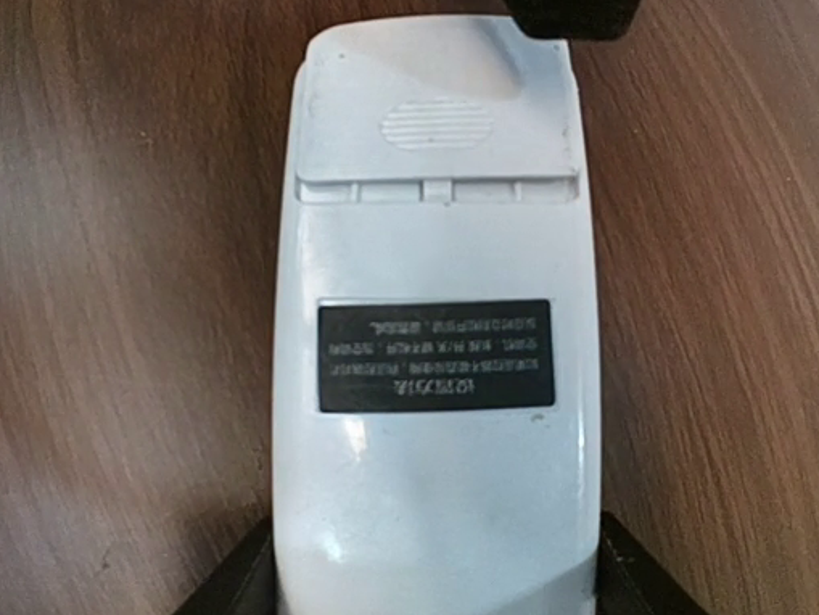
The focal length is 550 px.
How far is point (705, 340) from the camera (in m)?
0.128
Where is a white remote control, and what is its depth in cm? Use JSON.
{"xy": [435, 354], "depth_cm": 8.3}
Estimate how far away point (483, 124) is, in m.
0.091
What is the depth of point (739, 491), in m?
0.121
